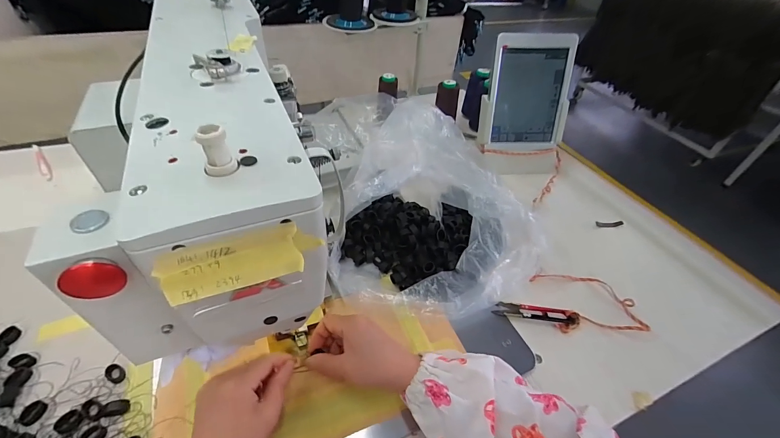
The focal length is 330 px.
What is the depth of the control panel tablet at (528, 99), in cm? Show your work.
Opposite edges: (525, 32), (525, 152)
True size ≈ 22.3 cm
Size in pixels = 152 - 32 = 120 px
Distance from the camera = focal length · true size / size in pixels = 330 · 22.3 / 120 = 61.3 cm
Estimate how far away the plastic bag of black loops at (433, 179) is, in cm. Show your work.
Opposite edges: (430, 104), (430, 310)
True size ≈ 29.3 cm
Size in pixels = 310 - 104 = 206 px
Distance from the camera = focal length · true size / size in pixels = 330 · 29.3 / 206 = 46.9 cm
